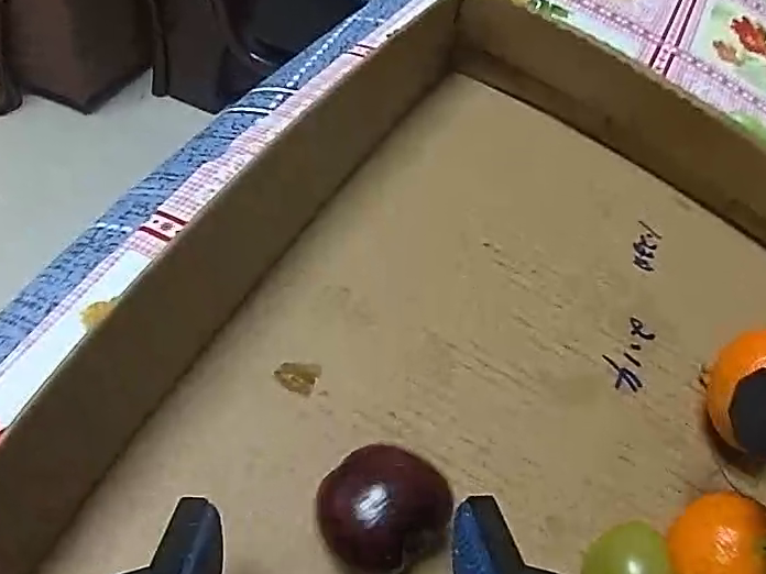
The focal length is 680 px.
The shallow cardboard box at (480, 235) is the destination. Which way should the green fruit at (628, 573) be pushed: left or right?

Left.

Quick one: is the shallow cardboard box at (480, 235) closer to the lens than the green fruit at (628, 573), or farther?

Farther.

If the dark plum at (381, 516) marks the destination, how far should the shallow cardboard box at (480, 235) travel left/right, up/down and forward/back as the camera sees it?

3.6 cm left; 6.9 cm down; 7.3 cm back.

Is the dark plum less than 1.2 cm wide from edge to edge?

No.

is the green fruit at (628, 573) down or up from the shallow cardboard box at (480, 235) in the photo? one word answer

Down.

